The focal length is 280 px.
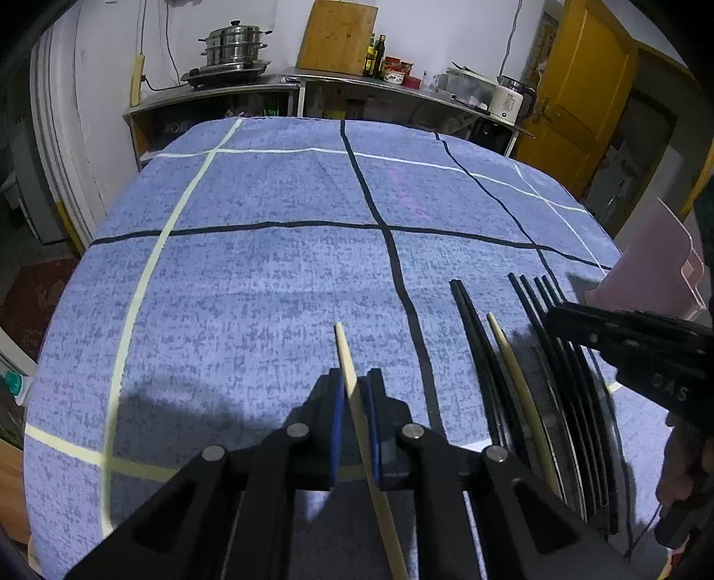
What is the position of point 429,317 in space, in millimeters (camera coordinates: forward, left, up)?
(157, -45, -7)

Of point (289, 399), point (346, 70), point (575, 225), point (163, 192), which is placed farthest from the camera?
point (346, 70)

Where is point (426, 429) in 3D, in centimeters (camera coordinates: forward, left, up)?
(7.7, -2.3, -3.8)

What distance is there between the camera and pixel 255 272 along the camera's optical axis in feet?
0.504

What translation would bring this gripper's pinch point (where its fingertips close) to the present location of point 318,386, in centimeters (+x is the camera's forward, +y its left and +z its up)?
(-2.0, 1.4, 0.1)

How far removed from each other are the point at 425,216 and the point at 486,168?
238 millimetres

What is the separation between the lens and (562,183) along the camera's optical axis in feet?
4.218

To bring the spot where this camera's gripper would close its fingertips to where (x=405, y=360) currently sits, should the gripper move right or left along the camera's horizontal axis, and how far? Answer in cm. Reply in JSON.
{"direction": "right", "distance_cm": 2.7}

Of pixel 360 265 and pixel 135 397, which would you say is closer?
pixel 135 397

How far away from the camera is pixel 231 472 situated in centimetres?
6.2

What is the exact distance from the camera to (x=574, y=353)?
159mm

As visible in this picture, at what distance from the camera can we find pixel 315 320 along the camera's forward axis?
142 millimetres

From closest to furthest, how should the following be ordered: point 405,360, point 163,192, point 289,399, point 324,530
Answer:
point 324,530, point 289,399, point 405,360, point 163,192

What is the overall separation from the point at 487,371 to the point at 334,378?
9.1 cm

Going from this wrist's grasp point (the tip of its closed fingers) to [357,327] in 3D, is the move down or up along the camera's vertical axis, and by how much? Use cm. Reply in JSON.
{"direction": "up", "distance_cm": 2.4}

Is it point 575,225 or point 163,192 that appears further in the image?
point 575,225

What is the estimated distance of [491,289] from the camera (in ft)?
0.597

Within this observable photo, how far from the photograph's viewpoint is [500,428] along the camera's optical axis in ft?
0.397

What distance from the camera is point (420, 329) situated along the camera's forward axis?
5.92 inches

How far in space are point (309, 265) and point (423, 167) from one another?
8.78 inches

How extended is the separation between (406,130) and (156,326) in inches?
17.12

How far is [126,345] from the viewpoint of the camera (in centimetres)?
10.9

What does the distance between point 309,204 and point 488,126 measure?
161.2 centimetres

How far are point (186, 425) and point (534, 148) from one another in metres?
1.736

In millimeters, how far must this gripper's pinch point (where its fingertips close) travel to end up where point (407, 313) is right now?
50

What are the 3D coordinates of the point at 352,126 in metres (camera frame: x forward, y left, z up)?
(0.345, 0.001, 0.266)

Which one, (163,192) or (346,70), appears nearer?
(163,192)
